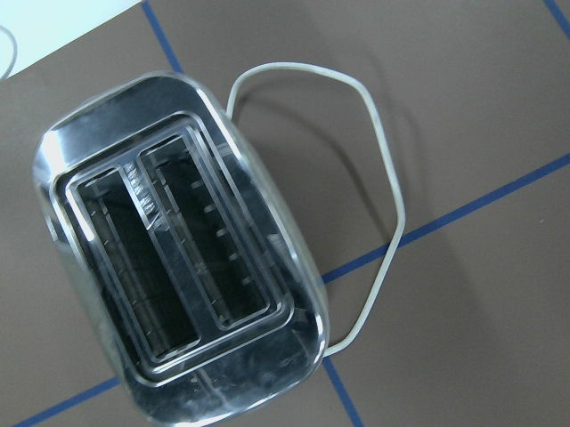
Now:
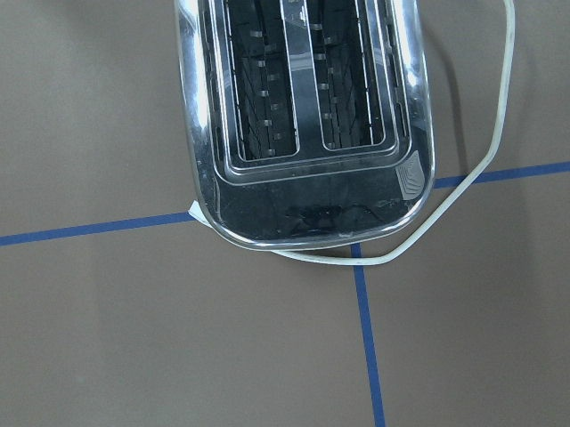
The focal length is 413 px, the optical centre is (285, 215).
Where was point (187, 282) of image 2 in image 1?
hidden
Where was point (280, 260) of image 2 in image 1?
hidden
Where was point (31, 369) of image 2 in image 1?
out of view
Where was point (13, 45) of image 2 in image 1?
out of view
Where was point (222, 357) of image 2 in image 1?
out of view
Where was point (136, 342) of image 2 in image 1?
out of view
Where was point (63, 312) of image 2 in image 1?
out of view
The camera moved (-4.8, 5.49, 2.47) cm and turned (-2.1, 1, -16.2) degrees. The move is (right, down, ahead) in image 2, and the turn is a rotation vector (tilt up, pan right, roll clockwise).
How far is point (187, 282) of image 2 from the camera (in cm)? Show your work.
Same point in image 1: hidden, so can't triangulate
Depth ≈ 43.9 cm
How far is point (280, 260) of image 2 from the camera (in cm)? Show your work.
Same point in image 1: hidden, so can't triangulate
Depth ≈ 43.4 cm
